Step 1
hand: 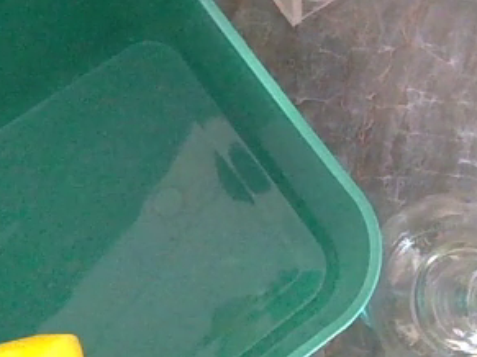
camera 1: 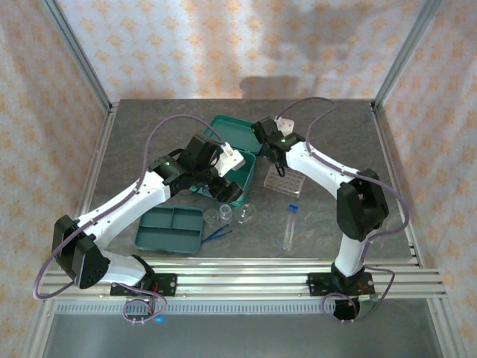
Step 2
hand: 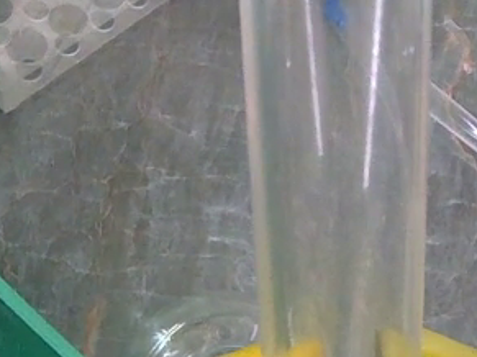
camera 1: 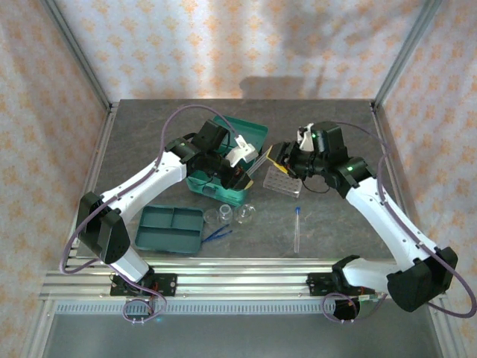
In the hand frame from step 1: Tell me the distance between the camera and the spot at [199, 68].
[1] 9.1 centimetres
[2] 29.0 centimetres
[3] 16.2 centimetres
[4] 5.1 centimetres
[2]
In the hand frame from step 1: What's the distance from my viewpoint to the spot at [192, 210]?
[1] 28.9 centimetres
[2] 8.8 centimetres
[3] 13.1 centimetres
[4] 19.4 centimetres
[1]
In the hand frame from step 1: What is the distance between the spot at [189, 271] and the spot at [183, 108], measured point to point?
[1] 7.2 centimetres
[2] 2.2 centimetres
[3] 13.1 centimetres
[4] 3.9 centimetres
[1]
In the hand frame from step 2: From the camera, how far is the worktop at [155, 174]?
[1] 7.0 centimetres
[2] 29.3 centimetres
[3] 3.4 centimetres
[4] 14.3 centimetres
[2]
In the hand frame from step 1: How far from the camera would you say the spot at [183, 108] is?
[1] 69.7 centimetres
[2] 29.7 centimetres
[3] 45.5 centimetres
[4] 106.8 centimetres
[2]
